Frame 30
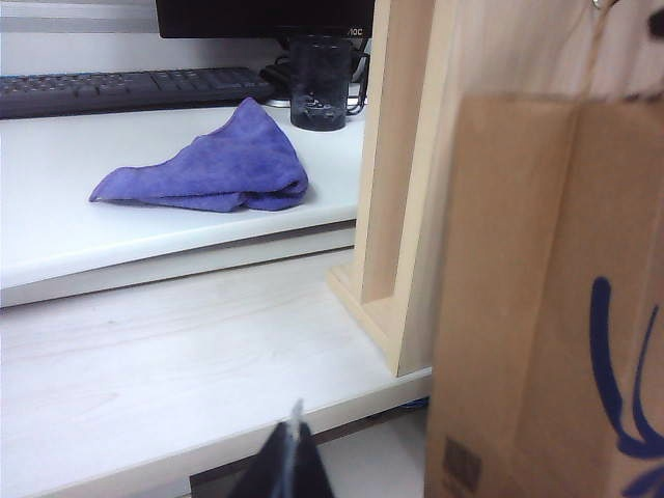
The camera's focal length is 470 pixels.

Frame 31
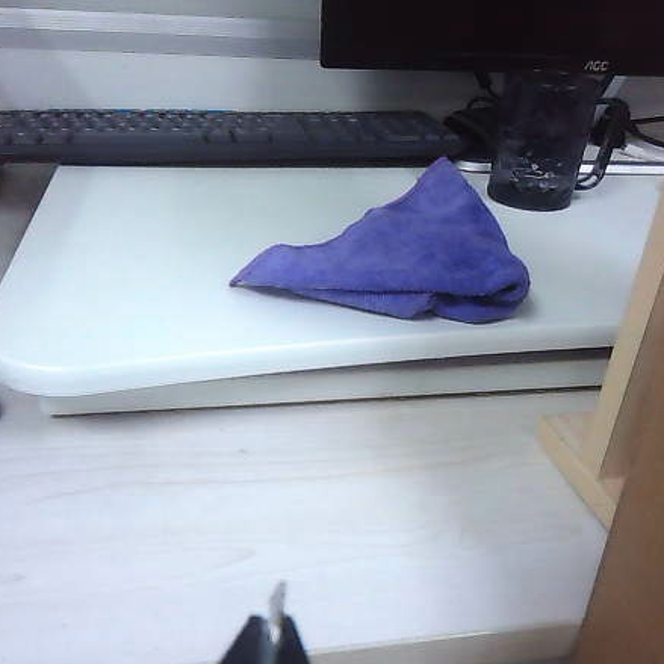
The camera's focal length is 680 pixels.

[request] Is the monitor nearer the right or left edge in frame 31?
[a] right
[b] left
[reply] [a]
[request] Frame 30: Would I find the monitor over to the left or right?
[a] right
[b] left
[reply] [b]
